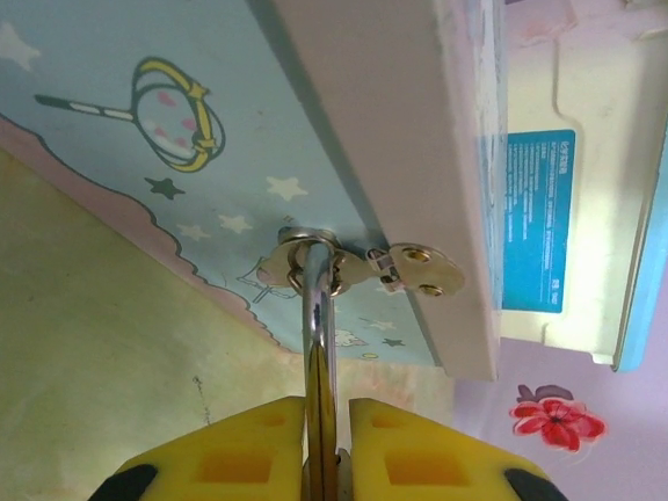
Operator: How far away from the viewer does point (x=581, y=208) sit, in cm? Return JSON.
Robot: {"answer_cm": 35.3}
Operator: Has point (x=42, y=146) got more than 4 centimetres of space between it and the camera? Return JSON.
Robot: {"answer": true}
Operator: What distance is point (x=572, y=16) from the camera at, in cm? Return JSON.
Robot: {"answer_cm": 33.2}
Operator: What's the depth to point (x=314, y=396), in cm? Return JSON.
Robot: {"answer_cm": 7.4}
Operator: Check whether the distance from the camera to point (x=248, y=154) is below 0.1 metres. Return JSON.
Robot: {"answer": true}
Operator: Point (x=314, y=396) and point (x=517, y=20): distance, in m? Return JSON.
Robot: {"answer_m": 0.397}
